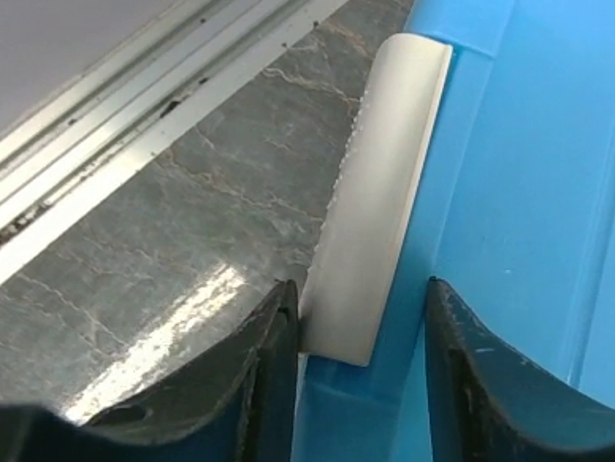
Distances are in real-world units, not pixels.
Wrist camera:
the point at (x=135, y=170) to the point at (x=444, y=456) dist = 26.9 cm
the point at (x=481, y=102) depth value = 16.3 cm
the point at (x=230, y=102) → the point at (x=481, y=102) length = 19.8 cm
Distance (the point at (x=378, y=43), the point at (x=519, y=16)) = 18.8 cm
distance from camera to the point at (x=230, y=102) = 33.8 cm
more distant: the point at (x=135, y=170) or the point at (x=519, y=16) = the point at (x=135, y=170)
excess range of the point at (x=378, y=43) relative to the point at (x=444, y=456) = 23.7 cm
